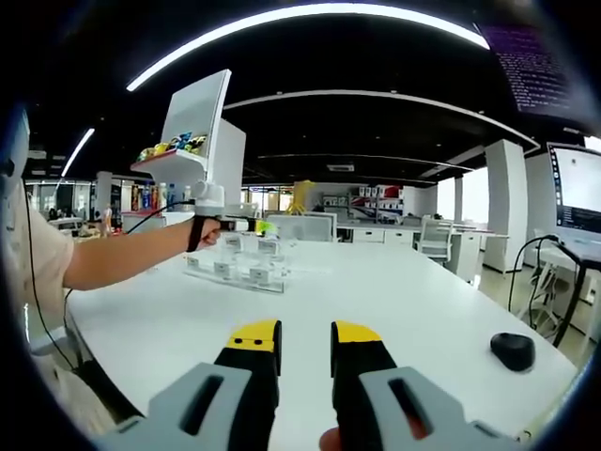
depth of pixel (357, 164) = 5.363m
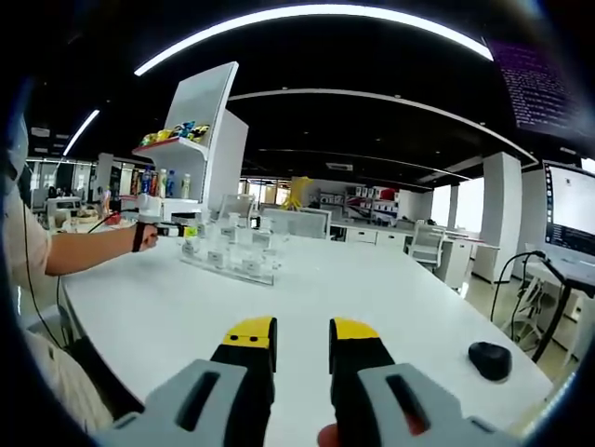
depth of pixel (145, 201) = 0.366m
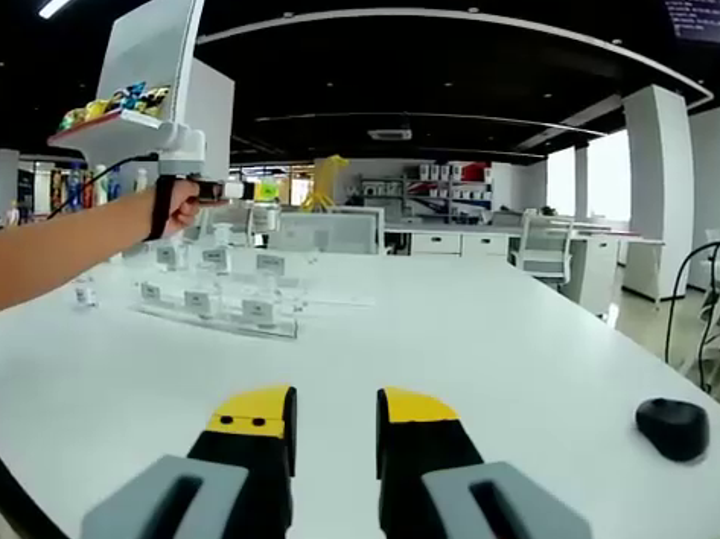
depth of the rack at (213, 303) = 0.473m
